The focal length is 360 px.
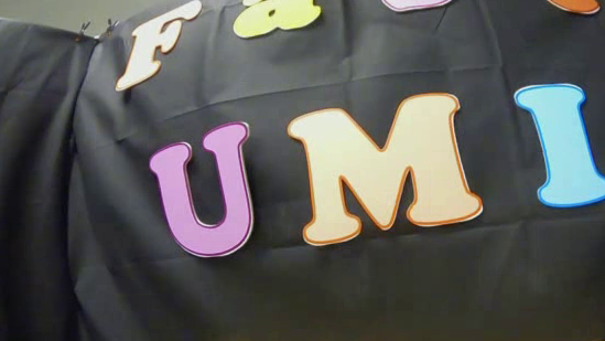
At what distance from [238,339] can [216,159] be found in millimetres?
505

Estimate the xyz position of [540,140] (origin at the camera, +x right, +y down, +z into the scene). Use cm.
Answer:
(49.5, -10.3, 63.9)

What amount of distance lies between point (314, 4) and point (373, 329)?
97.7cm

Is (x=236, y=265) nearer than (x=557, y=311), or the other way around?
(x=557, y=311)

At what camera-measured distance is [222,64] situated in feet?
3.111

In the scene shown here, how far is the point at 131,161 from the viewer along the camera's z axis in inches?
38.46

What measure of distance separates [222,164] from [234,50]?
0.390 m

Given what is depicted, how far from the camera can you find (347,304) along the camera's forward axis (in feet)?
2.332

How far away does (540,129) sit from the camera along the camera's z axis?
25.22 inches

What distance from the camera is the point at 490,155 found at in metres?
0.671

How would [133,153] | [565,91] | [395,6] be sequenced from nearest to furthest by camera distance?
[565,91]
[395,6]
[133,153]

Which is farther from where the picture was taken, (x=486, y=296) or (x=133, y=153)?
(x=133, y=153)

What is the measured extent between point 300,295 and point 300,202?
0.235 meters

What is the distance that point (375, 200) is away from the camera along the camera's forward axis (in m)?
0.728

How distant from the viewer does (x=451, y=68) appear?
0.755 meters

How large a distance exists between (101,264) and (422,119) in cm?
103.0

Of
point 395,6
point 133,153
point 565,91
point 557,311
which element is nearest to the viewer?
point 557,311

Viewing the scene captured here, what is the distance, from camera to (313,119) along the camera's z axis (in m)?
0.819

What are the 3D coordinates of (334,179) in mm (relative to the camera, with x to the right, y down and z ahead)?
(69, 22, 768)

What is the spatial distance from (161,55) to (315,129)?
657 mm

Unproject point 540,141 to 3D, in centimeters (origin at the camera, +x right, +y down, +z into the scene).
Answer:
(49.5, -10.1, 63.9)

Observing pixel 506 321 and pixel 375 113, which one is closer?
pixel 506 321

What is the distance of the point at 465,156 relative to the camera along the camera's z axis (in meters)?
0.690
